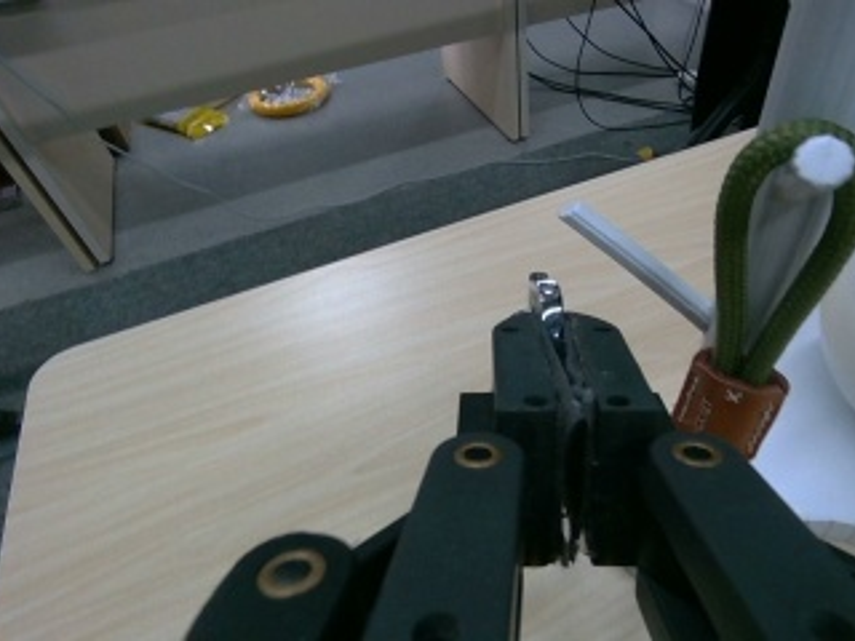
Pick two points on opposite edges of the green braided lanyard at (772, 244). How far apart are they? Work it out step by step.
Actual size ~ 2.6 cm
Edges: (717, 217), (834, 275)
Apparent size = sqrt((834 - 717)**2 + (275 - 217)**2) = 131 px
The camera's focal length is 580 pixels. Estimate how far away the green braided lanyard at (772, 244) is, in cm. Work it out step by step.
Depth = focal length * actual size / apparent size = 580 * 2.6 / 131 = 11.5 cm
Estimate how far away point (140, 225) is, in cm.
156.1
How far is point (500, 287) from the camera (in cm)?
38.0
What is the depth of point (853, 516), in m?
0.250
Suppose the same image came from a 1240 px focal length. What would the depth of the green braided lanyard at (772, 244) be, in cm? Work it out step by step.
Depth = focal length * actual size / apparent size = 1240 * 2.6 / 131 = 24.6 cm
